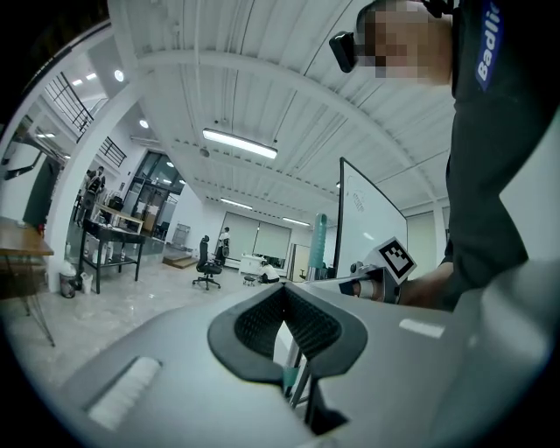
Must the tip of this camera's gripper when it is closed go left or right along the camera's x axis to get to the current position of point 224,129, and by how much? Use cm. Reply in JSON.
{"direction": "left", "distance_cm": 97.8}

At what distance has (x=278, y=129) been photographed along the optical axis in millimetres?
1764

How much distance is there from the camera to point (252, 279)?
3701 mm

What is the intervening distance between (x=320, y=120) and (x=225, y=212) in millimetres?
4740

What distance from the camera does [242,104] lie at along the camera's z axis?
139.9 centimetres

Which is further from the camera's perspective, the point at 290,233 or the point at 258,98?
the point at 290,233

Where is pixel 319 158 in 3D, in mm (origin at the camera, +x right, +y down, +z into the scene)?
(667, -1095, 2193)

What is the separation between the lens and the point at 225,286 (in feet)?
9.923

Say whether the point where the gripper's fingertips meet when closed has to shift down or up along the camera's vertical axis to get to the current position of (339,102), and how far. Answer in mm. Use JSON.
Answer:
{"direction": "up", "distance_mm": 1260}

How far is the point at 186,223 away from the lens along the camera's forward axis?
15.173 ft

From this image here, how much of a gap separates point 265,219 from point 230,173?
2458 mm

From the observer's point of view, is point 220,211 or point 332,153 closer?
point 332,153

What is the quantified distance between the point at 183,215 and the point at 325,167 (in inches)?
212.89

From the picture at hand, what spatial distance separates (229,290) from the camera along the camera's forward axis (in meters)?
2.867

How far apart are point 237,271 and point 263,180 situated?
3.875m

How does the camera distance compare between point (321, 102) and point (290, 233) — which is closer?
point (321, 102)

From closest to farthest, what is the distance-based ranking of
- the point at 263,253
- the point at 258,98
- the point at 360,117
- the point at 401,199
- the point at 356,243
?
1. the point at 356,243
2. the point at 360,117
3. the point at 258,98
4. the point at 401,199
5. the point at 263,253

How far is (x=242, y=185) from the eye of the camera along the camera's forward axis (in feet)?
12.468

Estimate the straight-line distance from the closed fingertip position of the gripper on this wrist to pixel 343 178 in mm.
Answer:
642

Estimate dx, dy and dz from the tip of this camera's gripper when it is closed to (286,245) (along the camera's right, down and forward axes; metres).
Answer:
(0.163, 1.010, 5.309)

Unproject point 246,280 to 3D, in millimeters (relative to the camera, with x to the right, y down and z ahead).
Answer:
(-1158, 1944, 3933)

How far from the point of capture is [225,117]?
1.616 meters

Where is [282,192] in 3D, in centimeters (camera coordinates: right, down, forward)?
(-0.8, -79.7, 383.1)

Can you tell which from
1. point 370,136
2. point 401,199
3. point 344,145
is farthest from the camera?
point 401,199

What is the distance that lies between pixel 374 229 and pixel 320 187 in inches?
101.68

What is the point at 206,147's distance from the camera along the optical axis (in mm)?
2328

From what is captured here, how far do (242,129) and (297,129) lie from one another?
877 mm
